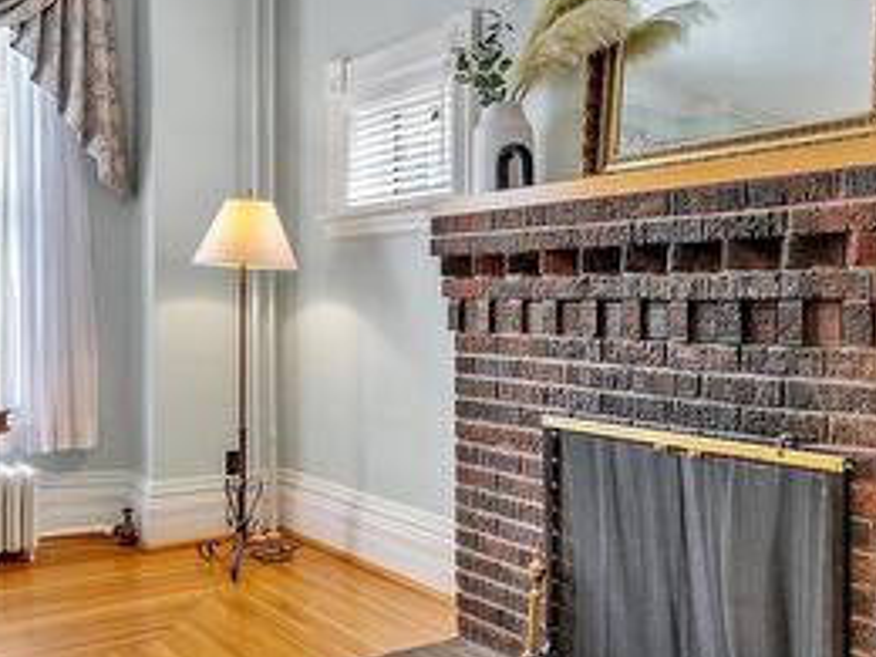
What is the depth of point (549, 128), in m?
2.955
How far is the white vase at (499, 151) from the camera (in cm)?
292.6
